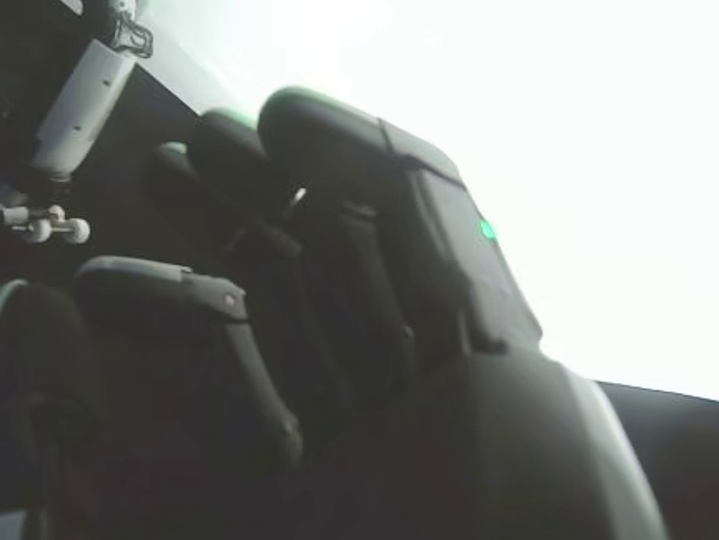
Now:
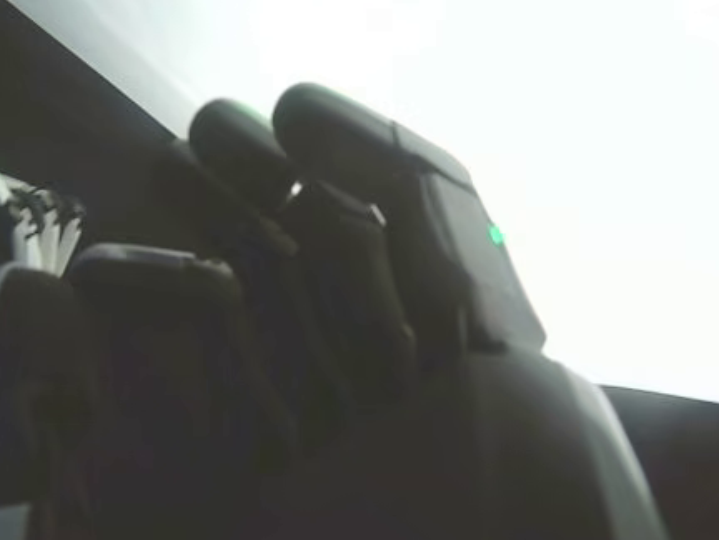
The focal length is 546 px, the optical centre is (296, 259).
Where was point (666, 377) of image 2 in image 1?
[718, 384]
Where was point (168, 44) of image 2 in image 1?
[205, 30]
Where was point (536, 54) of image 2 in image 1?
[598, 42]
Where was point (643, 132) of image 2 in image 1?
[711, 127]
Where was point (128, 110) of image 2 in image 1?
[164, 99]
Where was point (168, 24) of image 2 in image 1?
[206, 9]
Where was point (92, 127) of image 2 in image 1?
[127, 116]
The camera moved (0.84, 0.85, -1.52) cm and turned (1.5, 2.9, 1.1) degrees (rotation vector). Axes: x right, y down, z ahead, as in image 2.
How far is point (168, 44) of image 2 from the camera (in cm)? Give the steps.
Match in image 1: (205, 30)
Lens distortion: small
Corrected for the turn = (205, 30) rotated by (-1.5, -2.9, -1.1) degrees = (173, 47)
Shift in x = 173 - 168 = 5 px, too small to triangulate
Depth by eye ≈ 51.6 cm
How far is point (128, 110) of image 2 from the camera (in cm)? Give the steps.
Match in image 1: (164, 99)
Lens distortion: small
Corrected for the turn = (164, 99) rotated by (-1.5, -2.9, -1.1) degrees = (132, 115)
Shift in y = 115 - 110 = 5 px, too small to triangulate
Depth by eye ≈ 56.0 cm
